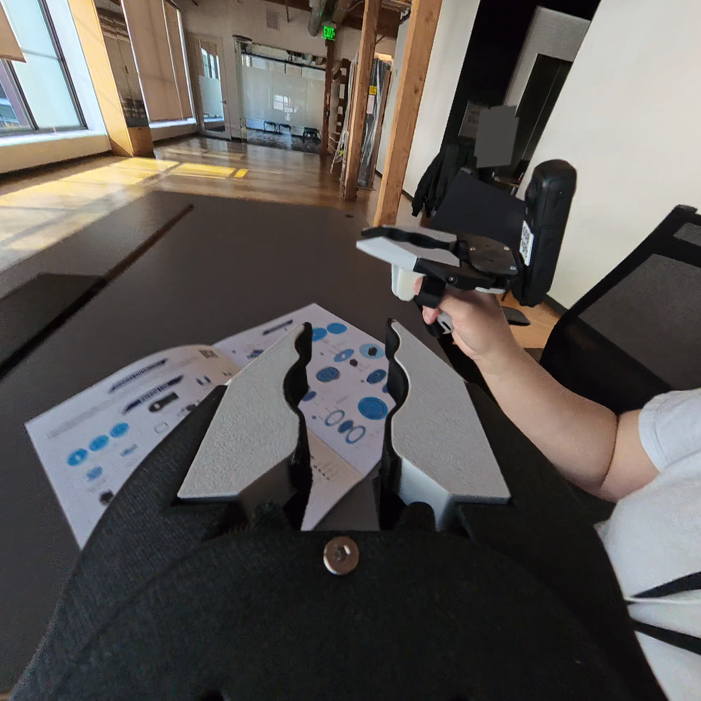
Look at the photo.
Operator: How far off is the spot at pixel 592,238 from whoever took this picture? Reply in plain English.
Robot: 229.9 cm or so.
Operator: How far off is the spot at pixel 556,175 from whoever took this picture? Reply in plain English.
Robot: 22.4 cm or so.
Operator: How far off is the spot at pixel 553,75 from whoever took this picture? Reply in plain English.
Robot: 438.7 cm or so.
Operator: How far off is the spot at pixel 478,31 from whoever took this picture? Reply in plain English.
Robot: 391.2 cm or so.
Operator: How far off is the spot at pixel 372,399 from whoever took this picture? Reply in plain English.
Robot: 39.1 cm or so.
Operator: How far off is the spot at pixel 317,370 from whoever took this picture? Reply in plain English.
Robot: 42.0 cm or so.
